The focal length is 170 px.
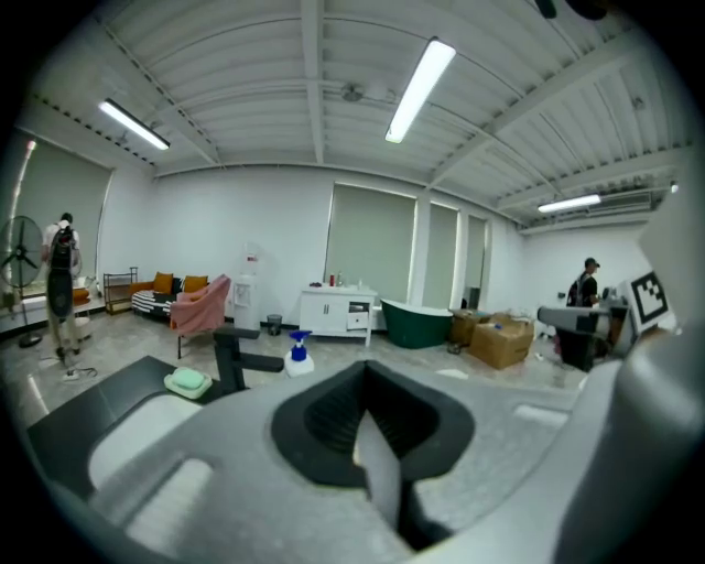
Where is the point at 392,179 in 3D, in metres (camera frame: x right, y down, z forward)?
(0.580, -1.804, 2.661)

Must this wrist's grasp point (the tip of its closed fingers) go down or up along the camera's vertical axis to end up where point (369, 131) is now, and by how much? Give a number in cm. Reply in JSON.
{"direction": "up", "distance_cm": 191.7}

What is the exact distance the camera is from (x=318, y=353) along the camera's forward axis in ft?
6.175

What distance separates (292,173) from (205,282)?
2.225 m

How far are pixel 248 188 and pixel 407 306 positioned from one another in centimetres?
320.3

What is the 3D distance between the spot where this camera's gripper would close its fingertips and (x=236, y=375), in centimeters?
33.9

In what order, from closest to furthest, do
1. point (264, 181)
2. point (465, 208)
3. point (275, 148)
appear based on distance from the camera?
point (275, 148) < point (264, 181) < point (465, 208)

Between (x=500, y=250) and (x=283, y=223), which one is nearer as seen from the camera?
(x=283, y=223)

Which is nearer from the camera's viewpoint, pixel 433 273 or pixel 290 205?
pixel 290 205

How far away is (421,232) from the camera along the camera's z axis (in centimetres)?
276.0

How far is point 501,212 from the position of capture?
108.63 inches

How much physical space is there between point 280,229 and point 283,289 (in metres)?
0.926

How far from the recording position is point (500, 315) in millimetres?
2012

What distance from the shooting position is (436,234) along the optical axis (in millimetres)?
2883

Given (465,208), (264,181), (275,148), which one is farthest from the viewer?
(465,208)

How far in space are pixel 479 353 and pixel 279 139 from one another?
13.389ft

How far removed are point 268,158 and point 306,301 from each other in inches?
89.80

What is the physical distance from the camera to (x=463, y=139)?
1485 millimetres

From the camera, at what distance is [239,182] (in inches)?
85.16

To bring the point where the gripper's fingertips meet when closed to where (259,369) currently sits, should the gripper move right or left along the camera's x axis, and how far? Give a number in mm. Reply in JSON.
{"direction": "left", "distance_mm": 203}

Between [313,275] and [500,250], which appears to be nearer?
[313,275]

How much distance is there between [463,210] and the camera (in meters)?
2.868

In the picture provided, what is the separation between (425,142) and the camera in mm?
1717

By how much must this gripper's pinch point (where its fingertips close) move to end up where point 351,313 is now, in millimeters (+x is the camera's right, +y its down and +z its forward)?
(-112, 375, 2007)

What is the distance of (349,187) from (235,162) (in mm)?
1944

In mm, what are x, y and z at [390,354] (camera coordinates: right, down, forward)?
(392, 954, 2020)

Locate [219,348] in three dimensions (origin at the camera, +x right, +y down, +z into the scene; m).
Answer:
(-0.272, 0.133, 0.253)
